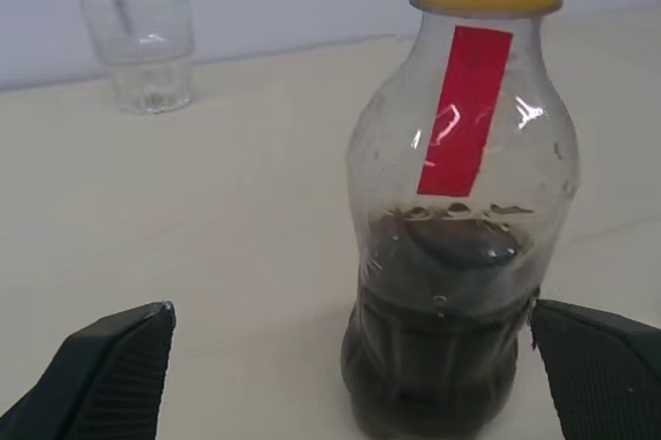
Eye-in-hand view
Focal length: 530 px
Suppose the right side of the image were blacked out. Would the bottle at pixel (465,172) be hidden?
=> yes
To spot the bottle at pixel (465,172) near the beginning of an edge-to-edge sweep of the photo, should the sweep begin at the right or left edge?
=> right
